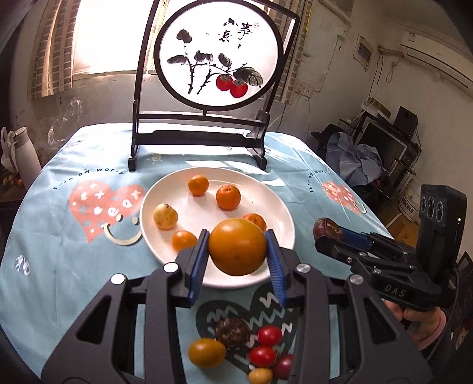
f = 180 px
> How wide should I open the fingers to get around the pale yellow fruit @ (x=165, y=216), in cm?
4.2cm
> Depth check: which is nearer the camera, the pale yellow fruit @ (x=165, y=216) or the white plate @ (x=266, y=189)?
the pale yellow fruit
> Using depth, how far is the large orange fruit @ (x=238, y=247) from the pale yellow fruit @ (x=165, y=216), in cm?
18.3cm
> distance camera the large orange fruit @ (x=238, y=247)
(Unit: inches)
3.9in
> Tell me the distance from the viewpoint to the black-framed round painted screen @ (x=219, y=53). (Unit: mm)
331mm
